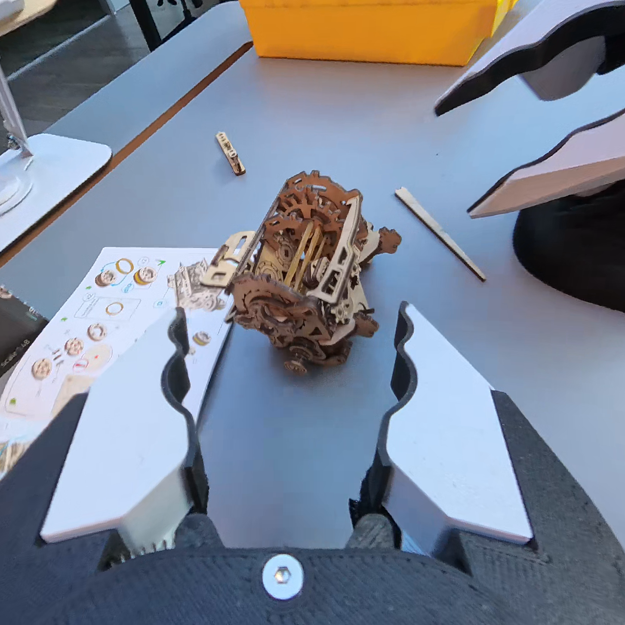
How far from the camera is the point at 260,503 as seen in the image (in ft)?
0.54

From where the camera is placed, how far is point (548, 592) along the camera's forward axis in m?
0.05

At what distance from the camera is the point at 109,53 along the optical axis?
9.850 ft

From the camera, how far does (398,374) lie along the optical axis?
0.10m

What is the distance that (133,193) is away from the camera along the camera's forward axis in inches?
13.30

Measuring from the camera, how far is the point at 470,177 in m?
0.28

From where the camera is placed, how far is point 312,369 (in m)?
0.20

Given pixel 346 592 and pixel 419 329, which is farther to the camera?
pixel 419 329

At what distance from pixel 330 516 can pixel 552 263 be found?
0.19 m

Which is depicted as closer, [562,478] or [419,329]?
[562,478]

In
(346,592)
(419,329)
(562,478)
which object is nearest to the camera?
(346,592)

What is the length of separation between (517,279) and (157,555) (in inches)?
9.31

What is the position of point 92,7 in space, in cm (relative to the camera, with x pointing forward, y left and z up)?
(386.4, 239.1, 326.3)

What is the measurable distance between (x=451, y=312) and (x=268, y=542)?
0.530 feet

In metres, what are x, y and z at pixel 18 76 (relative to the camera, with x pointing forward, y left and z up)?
(3.041, 2.576, 2.036)

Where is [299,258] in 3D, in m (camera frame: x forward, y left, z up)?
(0.177, 0.007, 0.026)

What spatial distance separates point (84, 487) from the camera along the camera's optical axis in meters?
0.06

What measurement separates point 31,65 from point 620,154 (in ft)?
14.98

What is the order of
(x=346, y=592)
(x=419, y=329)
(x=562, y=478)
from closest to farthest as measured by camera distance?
(x=346, y=592)
(x=562, y=478)
(x=419, y=329)

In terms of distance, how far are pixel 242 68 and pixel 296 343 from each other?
0.45m

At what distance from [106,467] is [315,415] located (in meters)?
0.13

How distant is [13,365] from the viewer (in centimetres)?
23.2
